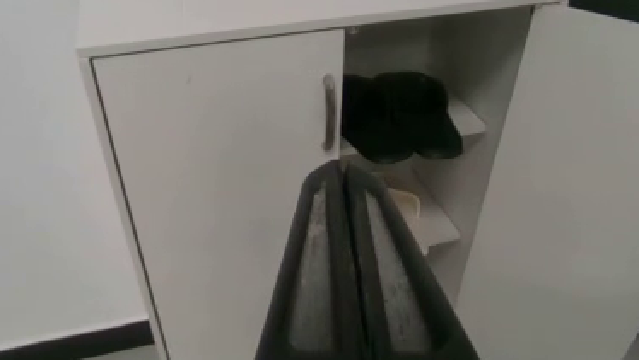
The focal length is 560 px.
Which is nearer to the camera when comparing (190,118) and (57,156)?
(190,118)

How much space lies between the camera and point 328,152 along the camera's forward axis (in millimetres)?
584

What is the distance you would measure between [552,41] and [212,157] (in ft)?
1.201

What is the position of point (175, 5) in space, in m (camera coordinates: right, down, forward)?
(-0.131, -0.157, 0.509)

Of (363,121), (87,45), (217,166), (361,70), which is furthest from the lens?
(361,70)

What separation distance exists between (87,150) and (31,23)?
0.623 ft

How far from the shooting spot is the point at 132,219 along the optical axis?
55.2 cm

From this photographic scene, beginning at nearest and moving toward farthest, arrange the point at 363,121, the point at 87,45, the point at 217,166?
the point at 87,45, the point at 217,166, the point at 363,121

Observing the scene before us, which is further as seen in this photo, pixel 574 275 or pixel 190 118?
pixel 574 275

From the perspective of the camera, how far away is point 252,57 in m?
0.496

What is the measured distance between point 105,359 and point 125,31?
30.08 inches

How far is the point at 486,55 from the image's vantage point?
70.7cm

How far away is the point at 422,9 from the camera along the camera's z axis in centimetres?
52.0

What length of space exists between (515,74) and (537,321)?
1.146ft

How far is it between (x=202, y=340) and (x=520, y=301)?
1.434ft

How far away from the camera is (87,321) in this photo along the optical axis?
983mm

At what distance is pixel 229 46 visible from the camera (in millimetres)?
484

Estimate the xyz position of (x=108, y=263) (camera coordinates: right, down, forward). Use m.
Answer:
(-0.354, 0.140, 0.921)

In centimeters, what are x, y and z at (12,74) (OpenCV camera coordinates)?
(-38.7, -13.4, 69.7)

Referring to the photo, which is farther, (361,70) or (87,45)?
(361,70)

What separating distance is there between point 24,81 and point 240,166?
0.351 metres

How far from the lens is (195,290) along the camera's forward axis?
642 mm

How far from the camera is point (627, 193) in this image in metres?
0.613
